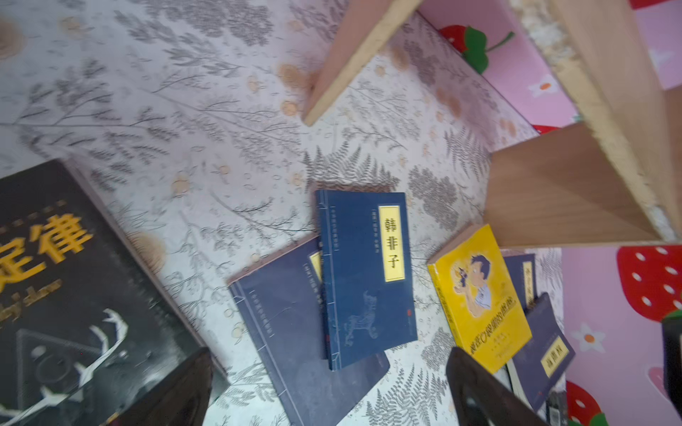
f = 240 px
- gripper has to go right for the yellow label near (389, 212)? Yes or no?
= yes
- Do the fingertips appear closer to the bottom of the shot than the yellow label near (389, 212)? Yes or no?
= yes
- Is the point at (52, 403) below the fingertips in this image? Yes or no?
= yes
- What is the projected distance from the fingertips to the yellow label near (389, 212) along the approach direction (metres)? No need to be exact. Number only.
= 0.23
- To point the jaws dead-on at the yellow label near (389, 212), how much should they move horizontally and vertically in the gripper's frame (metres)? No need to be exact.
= right 0.08 and down 0.04
